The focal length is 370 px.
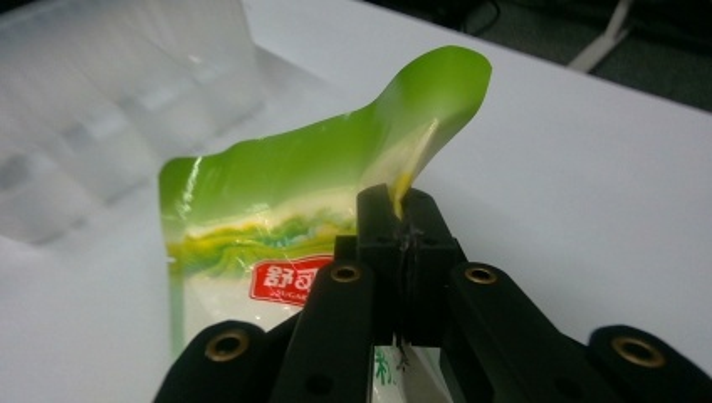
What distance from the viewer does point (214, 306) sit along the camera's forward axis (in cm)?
19.7

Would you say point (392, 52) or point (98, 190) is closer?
point (98, 190)

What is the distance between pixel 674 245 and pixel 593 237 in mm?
44

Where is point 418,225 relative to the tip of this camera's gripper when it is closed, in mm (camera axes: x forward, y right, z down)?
(-23, 7, -3)

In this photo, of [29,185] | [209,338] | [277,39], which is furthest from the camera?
[277,39]

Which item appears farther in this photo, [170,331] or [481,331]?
[170,331]

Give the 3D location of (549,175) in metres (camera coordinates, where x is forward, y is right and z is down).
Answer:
(0.257, 0.139, -0.019)

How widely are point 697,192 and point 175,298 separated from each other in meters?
0.341

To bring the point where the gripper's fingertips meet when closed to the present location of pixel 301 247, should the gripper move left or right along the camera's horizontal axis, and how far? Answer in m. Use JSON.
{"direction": "left", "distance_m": 0.033}

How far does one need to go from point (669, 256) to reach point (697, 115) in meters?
0.142

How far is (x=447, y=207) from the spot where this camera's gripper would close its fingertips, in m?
0.147

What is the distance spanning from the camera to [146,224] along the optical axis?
0.867ft

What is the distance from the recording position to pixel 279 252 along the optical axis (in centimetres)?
17.2

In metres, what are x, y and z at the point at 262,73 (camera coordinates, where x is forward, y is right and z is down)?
(0.366, -0.092, -0.130)

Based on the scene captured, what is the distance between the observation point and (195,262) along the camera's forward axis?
0.672 ft

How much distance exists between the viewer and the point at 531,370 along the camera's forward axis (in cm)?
5.1

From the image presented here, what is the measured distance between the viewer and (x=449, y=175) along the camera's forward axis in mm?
266

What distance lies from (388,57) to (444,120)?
0.280 meters

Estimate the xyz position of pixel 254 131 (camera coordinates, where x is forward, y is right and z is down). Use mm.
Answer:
(313, -86, -61)

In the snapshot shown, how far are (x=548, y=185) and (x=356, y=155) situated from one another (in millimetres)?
168

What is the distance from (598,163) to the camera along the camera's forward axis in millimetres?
259

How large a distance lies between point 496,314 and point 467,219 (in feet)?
0.615

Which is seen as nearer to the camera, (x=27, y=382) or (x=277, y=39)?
(x=27, y=382)

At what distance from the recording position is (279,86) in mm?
349

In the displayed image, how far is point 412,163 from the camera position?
0.115 metres

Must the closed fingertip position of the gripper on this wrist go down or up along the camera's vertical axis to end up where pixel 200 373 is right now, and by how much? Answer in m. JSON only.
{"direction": "down", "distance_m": 0.017}

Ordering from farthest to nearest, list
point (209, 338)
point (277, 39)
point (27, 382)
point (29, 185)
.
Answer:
point (277, 39)
point (29, 185)
point (27, 382)
point (209, 338)
